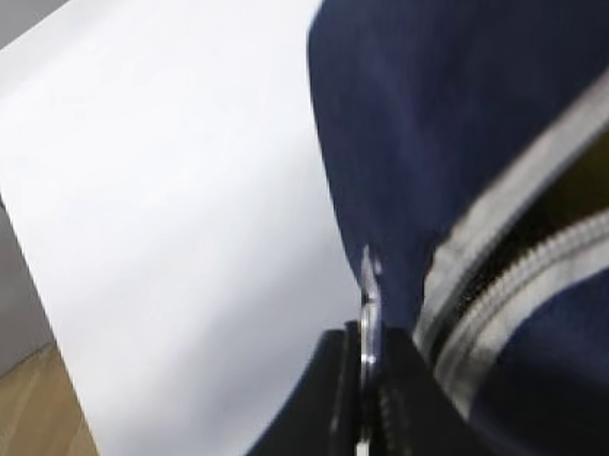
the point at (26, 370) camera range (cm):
137.7
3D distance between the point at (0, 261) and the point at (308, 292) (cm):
99.2
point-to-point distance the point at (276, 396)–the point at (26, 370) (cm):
116.4
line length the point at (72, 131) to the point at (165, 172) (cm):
9.9
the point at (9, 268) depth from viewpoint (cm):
123.9
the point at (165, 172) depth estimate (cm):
44.7
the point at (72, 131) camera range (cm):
50.6
